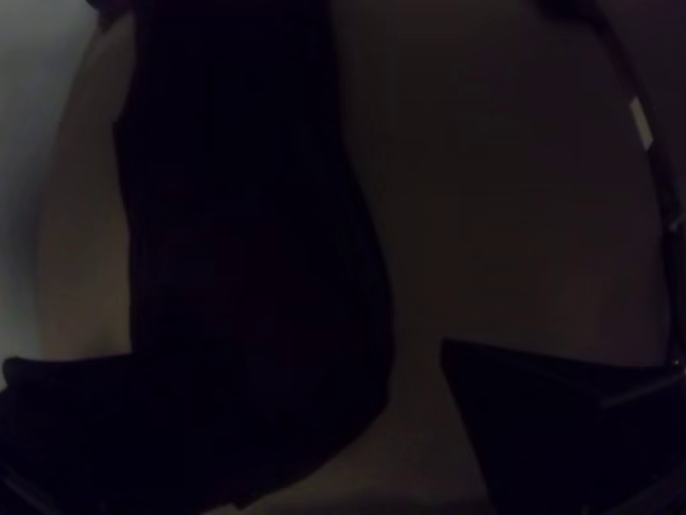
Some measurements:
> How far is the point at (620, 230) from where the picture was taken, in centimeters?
about 12.9 centimeters
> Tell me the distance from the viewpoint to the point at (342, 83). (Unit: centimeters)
about 19.4 centimeters
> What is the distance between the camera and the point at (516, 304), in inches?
about 5.8 inches
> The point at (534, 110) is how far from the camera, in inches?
about 5.9 inches
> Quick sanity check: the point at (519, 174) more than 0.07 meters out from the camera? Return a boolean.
true
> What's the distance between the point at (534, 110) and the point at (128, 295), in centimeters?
about 34.6 centimeters
